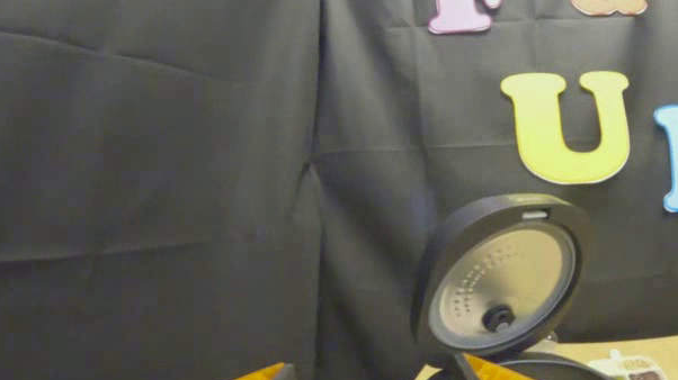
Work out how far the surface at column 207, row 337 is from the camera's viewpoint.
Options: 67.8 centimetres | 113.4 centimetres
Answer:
67.8 centimetres
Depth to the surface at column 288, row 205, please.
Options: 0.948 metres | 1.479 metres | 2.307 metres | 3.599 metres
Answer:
0.948 metres
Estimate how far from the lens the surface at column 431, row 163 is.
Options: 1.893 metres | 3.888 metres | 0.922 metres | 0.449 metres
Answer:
0.922 metres
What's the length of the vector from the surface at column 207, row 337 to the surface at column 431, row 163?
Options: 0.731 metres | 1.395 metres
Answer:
0.731 metres
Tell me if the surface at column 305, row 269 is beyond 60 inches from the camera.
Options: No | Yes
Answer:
No
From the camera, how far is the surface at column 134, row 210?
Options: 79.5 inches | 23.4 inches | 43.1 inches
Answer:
23.4 inches
